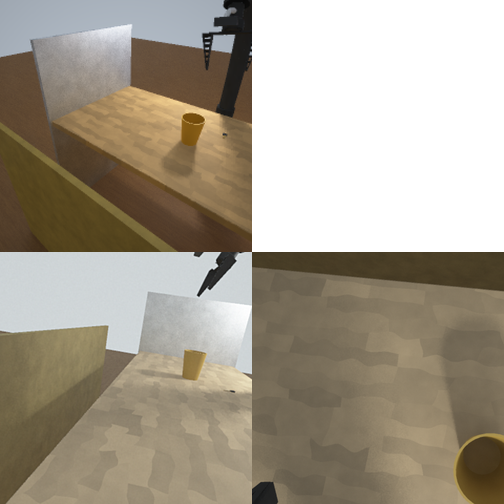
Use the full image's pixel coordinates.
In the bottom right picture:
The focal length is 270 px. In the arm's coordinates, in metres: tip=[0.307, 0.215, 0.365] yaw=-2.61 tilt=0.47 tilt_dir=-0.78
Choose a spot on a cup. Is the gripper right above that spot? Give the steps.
Cup: at (489, 468)
Spot straight below the gripper: (435, 428)
Offset right in the picture ≈ 0.084 m
Offset up in the picture ≈ -0.064 m
Picture right, in the arm's axes = (cos(yaw), sin(yaw)) = (cos(-2.61), sin(-2.61)) = (-0.862, -0.507)
Picture up, in the arm's axes = (-sin(yaw), cos(yaw)) = (0.507, -0.862)
Move = offset right × picture right + offset up × picture up = 0.084 × (-0.862, -0.507) + (-0.064) × (0.507, -0.862) = (-0.105, 0.013) m
Target = tip + move = (0.307, 0.215) + (-0.105, 0.013) = (0.202, 0.228) m
Distance to move = √((-0.105)² + 0.013²) = 0.106 m
Lined up (within 0.02 m)? 0.106 ≥ 0.02, so no
